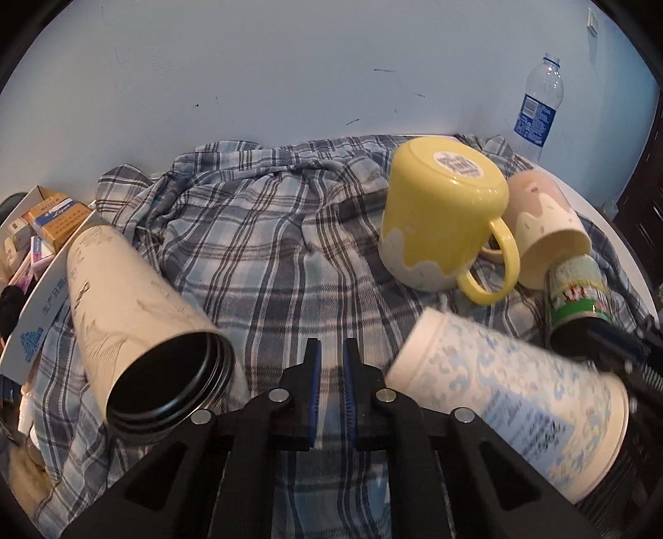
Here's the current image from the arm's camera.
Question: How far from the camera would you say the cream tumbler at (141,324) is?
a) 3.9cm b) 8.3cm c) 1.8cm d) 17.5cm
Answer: b

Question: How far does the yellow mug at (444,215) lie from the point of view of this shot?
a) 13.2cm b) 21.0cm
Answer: a

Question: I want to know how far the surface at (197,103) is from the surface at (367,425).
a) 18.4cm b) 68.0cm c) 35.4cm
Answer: c

